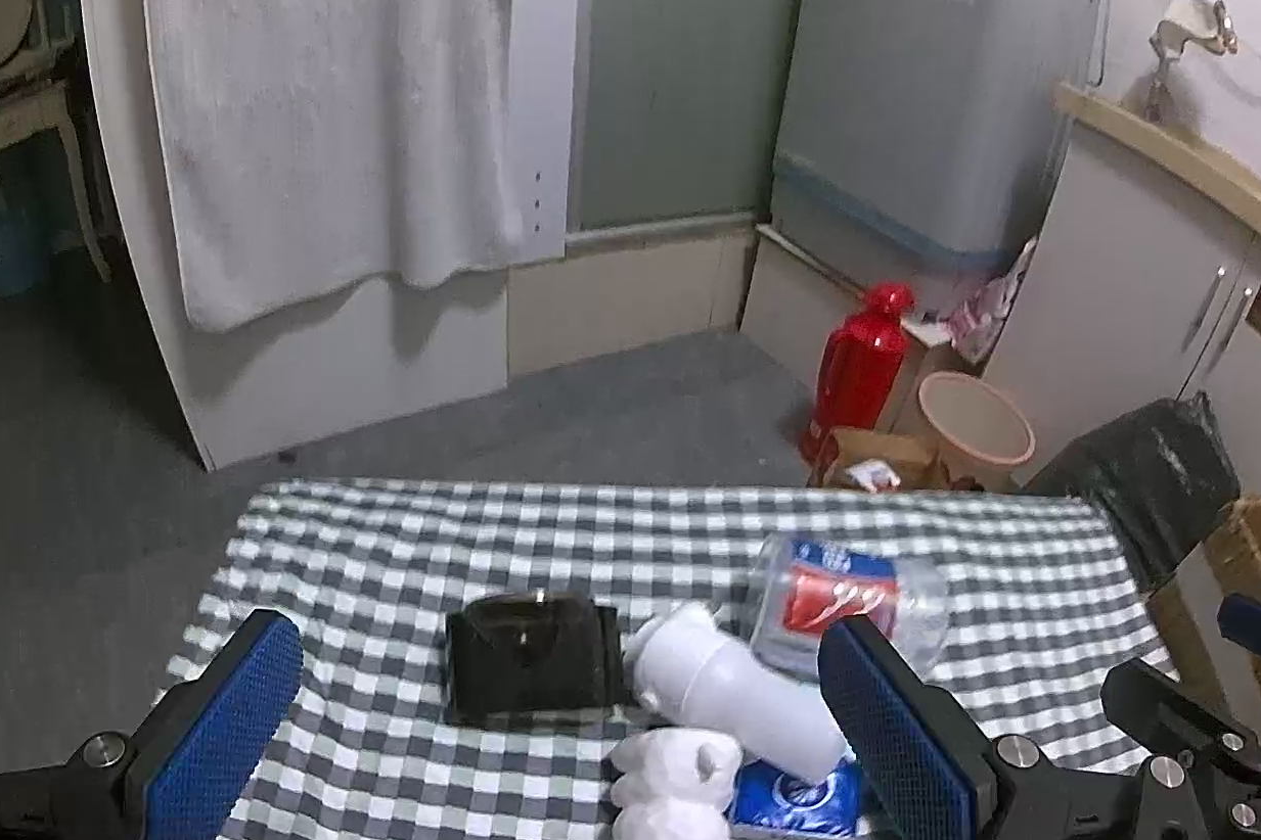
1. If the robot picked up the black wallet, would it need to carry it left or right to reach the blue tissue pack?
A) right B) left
A
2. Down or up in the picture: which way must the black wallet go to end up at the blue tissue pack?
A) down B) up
A
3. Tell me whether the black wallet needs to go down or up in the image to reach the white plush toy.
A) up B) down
B
